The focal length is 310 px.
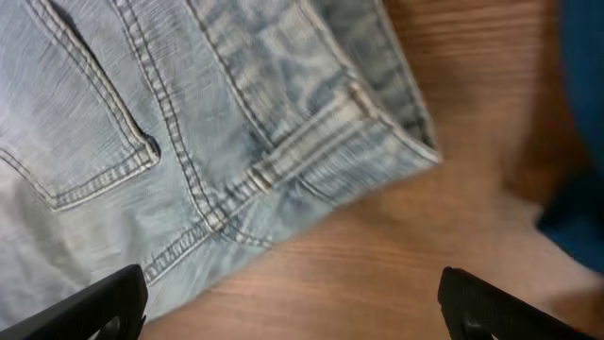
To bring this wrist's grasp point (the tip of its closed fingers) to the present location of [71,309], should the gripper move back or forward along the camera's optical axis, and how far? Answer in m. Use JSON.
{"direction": "back", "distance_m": 0.031}

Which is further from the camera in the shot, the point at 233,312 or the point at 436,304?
the point at 233,312

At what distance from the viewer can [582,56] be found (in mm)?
99

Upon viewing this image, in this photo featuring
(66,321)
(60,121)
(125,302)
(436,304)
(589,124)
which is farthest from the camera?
(60,121)

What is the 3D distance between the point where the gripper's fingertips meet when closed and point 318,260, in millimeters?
67

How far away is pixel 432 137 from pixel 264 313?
5.43 inches

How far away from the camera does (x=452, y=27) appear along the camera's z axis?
4.35 inches

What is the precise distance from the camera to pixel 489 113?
11.5 cm

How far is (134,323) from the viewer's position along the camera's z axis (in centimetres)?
8.7

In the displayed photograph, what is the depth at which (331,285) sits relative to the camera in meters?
0.16

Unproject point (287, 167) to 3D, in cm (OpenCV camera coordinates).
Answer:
(-0.4, -0.1, 11.7)

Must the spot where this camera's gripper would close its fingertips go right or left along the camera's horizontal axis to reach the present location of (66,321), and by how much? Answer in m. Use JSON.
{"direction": "left", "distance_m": 0.047}

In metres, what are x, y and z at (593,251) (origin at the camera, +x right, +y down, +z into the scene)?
(0.113, 0.032, 0.117)

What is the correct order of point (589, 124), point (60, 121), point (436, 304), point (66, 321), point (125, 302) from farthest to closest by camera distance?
point (60, 121), point (436, 304), point (589, 124), point (125, 302), point (66, 321)

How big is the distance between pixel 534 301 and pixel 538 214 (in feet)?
0.14

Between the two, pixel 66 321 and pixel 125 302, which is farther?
pixel 125 302

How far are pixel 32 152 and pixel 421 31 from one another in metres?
0.24

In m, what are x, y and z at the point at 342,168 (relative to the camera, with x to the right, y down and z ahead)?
(0.015, 0.000, 0.108)

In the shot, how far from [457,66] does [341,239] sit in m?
0.09

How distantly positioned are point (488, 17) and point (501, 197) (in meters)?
0.07

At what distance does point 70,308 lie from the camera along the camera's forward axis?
0.06 meters

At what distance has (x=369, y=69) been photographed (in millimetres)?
119

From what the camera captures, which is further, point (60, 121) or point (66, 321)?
point (60, 121)

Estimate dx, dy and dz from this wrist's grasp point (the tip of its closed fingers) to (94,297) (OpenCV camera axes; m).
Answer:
(-0.047, -0.005, -0.024)

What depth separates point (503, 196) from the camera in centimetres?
12.3

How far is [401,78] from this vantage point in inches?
4.59

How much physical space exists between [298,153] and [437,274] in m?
0.09
